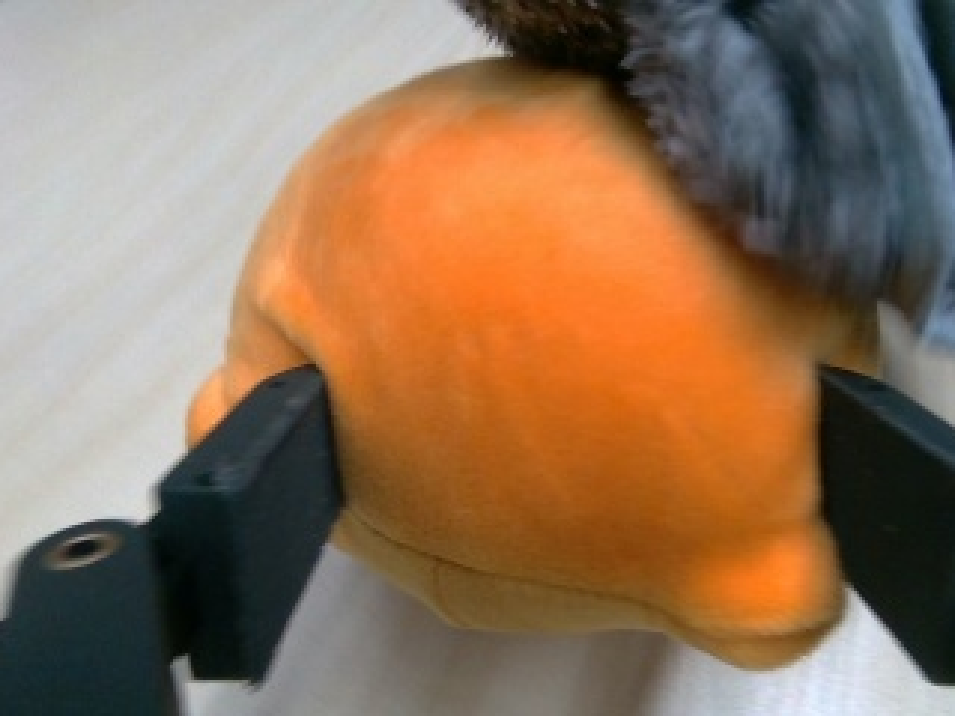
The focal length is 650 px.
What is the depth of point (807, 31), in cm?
7.9
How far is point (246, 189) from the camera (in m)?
0.280
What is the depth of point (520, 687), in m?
0.150
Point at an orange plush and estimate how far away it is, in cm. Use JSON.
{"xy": [565, 353], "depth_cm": 7.4}
